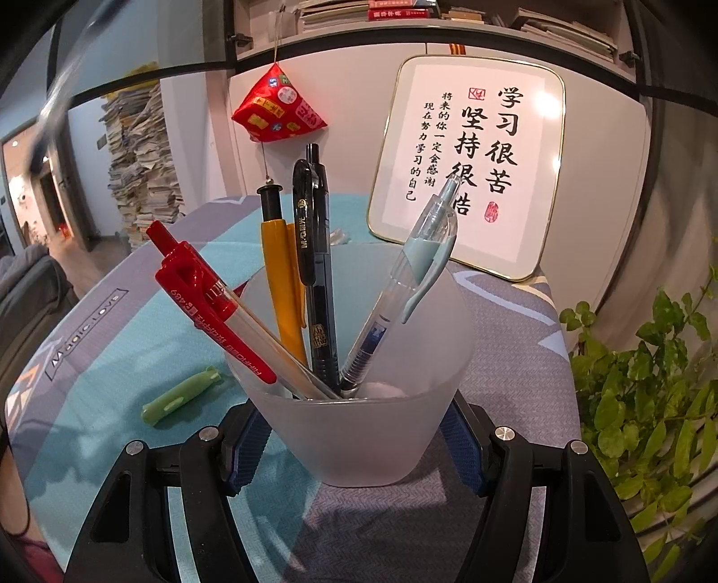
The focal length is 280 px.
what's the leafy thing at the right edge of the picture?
It's a green plant.

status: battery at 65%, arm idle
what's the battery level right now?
The battery is at 65%.

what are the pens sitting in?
The pens are in a frosted translucent cup.

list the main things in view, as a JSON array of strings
["frosted cup", "pens", "green object", "framed Chinese calligraphy", "red hanging ornament", "tablecloth", "green plant", "stacks of paper", "gripper jaws"]

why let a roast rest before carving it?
Resting lets the juices settle back into the meat so fewer run out when you cut it.

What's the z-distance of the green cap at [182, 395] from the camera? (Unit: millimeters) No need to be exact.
Its depth is about 149 millimeters.

